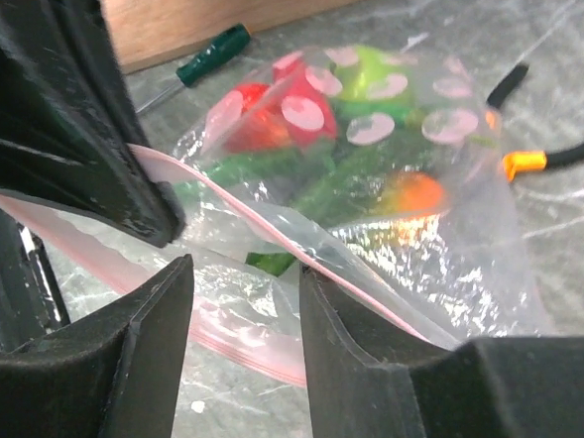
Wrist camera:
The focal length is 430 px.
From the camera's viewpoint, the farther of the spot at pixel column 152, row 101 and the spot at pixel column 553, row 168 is the spot at pixel column 152, row 101.
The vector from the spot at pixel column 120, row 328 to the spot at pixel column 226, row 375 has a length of 27.9 centimetres.
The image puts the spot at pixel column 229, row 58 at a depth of 44.6 centimetres.
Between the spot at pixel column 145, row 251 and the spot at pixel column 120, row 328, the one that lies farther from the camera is the spot at pixel column 145, row 251.
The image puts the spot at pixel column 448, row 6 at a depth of 43.3 centimetres.
